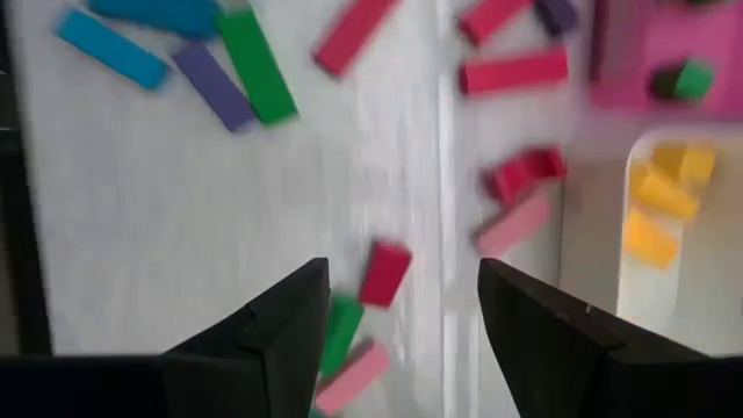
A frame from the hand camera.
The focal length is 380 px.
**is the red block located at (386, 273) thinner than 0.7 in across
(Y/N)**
N

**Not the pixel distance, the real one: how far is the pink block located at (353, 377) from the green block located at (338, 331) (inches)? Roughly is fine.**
around 2 in

